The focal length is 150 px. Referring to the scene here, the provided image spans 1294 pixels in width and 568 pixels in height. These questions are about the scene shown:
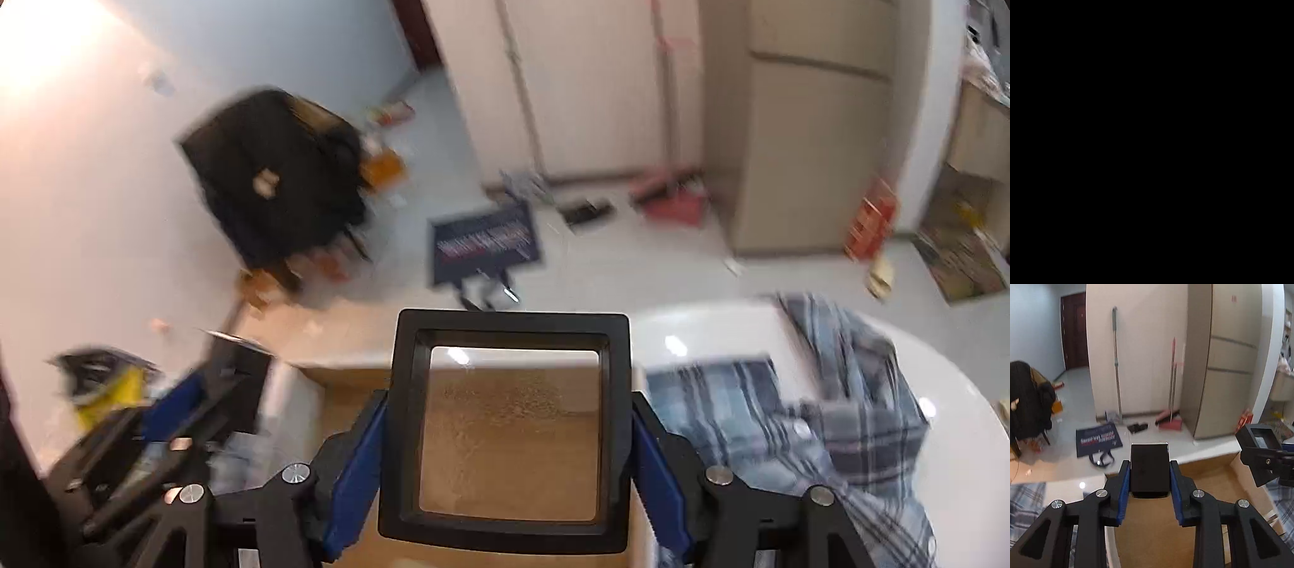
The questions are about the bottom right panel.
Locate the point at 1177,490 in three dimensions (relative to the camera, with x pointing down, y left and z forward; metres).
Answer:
(0.037, -0.015, 0.080)

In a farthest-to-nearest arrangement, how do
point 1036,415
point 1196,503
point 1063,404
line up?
point 1063,404
point 1036,415
point 1196,503

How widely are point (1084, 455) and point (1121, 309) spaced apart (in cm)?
134.4

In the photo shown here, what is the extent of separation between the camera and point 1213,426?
1.383 meters

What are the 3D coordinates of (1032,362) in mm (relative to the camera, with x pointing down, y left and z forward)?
(-1094, 2038, 1821)

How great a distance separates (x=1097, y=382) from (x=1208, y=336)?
3.558 feet

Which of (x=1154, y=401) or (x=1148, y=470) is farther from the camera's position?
(x=1154, y=401)

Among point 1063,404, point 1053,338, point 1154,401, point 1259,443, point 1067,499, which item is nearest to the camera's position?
point 1259,443

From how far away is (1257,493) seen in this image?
19.1 centimetres

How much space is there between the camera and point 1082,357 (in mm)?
3375

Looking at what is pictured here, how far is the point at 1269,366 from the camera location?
3.754 ft

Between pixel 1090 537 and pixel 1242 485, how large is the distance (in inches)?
10.79

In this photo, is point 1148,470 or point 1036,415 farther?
point 1036,415

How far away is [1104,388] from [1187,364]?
33.57 inches

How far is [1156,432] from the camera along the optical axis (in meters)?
1.512

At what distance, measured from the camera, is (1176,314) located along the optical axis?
113.0 centimetres

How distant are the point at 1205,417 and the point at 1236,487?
113.4 cm

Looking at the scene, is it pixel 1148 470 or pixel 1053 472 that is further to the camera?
pixel 1053 472

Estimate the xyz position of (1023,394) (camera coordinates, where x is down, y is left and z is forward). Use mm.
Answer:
(-232, 954, 805)

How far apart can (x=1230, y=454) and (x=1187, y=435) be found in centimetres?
127.7

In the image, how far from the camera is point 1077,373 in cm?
321.3

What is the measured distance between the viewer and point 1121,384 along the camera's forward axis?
1443 millimetres

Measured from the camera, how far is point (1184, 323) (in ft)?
3.909
